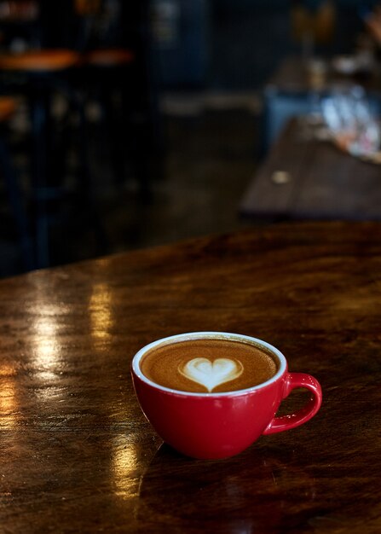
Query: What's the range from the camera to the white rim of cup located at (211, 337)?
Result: Close to 86.6 cm.
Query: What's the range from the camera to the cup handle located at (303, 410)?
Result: Close to 83.4 cm.
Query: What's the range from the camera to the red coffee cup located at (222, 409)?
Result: Close to 78.3 cm.
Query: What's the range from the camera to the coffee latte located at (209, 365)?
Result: Close to 82.3 cm.
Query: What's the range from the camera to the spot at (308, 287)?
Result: Close to 116.4 cm.
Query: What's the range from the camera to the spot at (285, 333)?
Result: Close to 103.2 cm.
